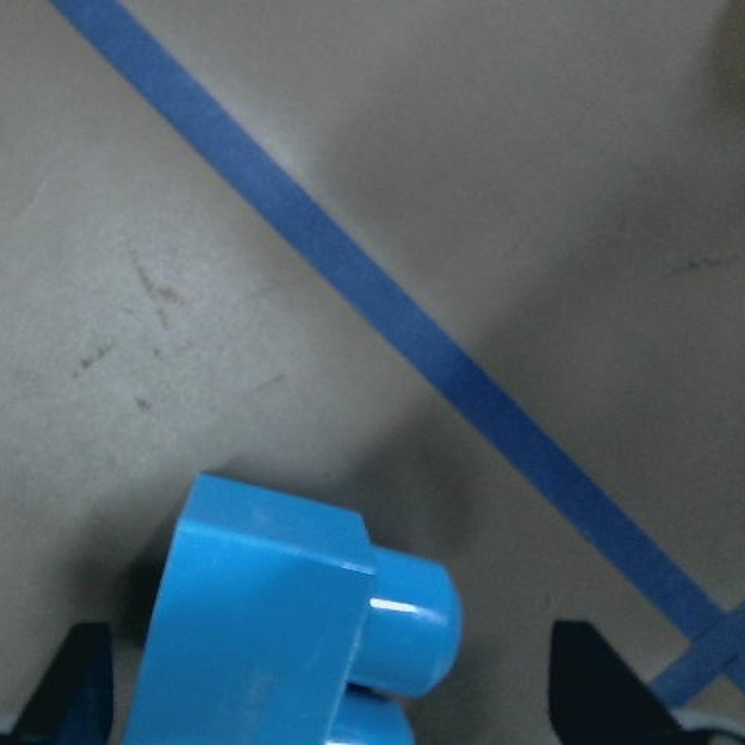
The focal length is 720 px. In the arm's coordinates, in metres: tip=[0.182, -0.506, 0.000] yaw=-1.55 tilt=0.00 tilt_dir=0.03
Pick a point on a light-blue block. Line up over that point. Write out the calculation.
Light-blue block: pixel (281, 609)
Spot straight below the gripper: (336, 633)
Gap right in the image ≈ -0.012 m
Gap up in the image ≈ 0.018 m
Image right, in the arm's axes = (cos(yaw), sin(yaw)) = (cos(-1.55), sin(-1.55)) = (0.021, -1.000)
Image up, in the arm's axes = (-sin(yaw), cos(yaw)) = (1.000, 0.021)
Move = gap right × image right + gap up × image up = -0.012 × (0.021, -1.000) + 0.018 × (1.000, 0.021) = (0.018, 0.012) m
New position = tip + move = (0.182, -0.506) + (0.018, 0.012) = (0.200, -0.494) m
Length of the move = √(0.018² + 0.012²) = 0.022 m
Lined up already (within 0.02 m)? 0.022 ≥ 0.02, so no
